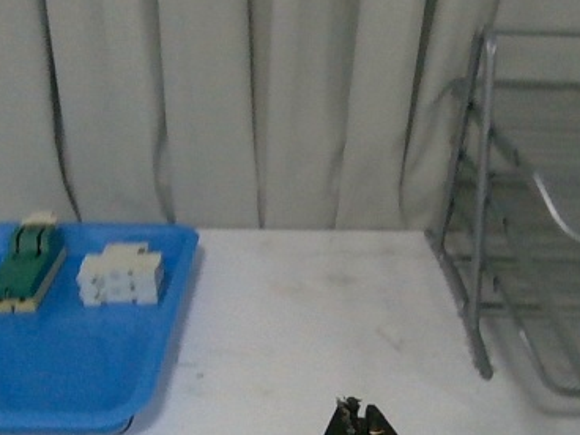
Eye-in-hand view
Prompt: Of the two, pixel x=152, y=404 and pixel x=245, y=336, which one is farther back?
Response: pixel x=245, y=336

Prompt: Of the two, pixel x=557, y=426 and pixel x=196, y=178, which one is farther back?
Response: pixel x=196, y=178

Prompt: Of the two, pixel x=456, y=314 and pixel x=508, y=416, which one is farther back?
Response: pixel x=456, y=314

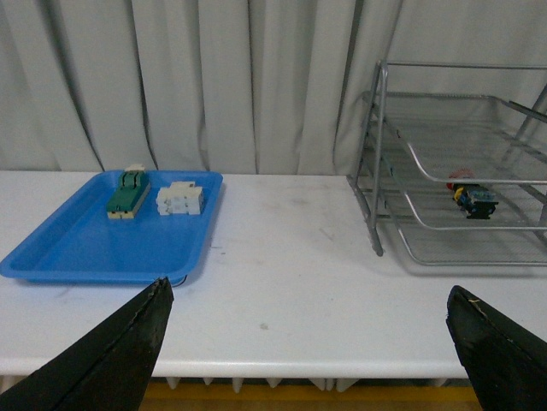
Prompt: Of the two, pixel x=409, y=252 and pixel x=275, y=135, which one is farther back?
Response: pixel x=275, y=135

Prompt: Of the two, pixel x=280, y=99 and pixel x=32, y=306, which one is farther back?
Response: pixel x=280, y=99

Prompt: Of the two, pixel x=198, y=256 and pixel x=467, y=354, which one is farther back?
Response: pixel x=198, y=256

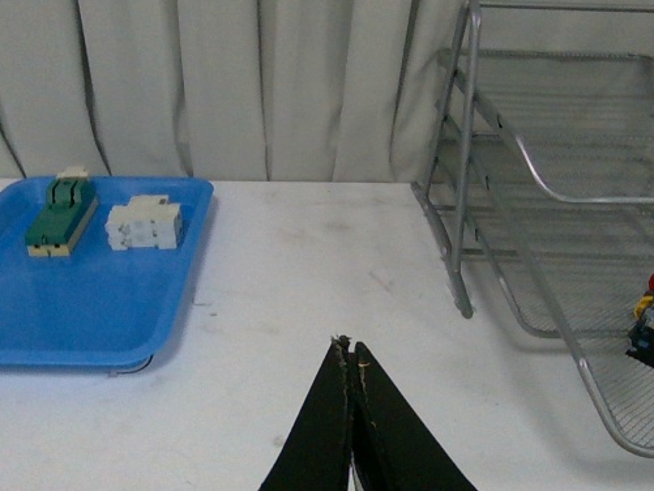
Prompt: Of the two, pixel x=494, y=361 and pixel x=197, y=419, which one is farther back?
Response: pixel x=494, y=361

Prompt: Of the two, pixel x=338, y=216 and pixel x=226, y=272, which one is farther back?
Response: pixel x=338, y=216

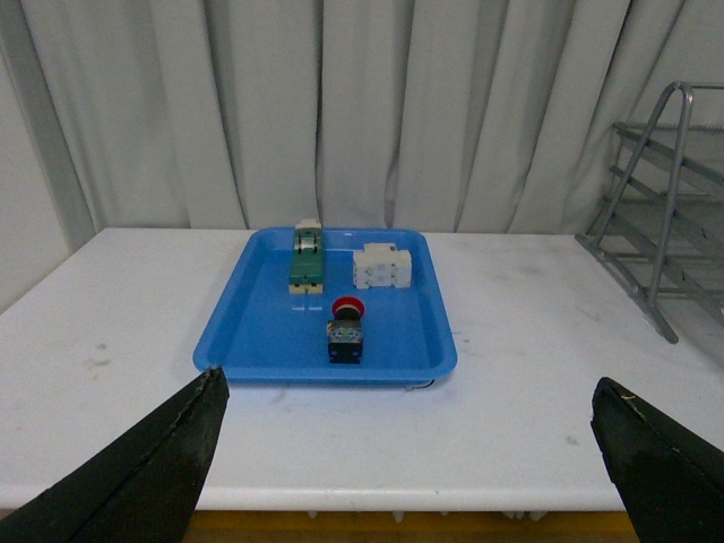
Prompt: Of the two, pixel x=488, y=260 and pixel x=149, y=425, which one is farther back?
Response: pixel x=488, y=260

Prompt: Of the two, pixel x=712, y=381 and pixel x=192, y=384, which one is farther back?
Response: pixel x=712, y=381

